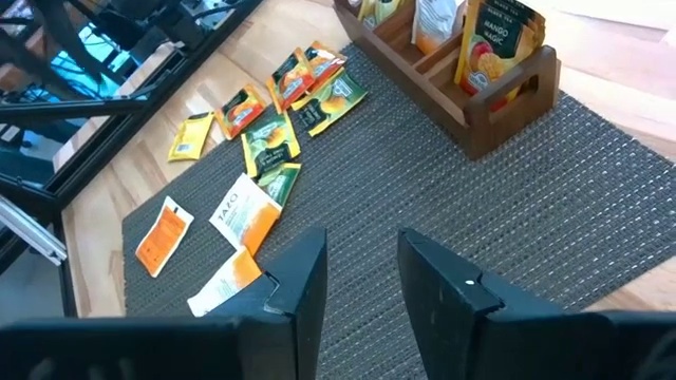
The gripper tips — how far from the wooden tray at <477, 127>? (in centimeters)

approximately 18.1 cm

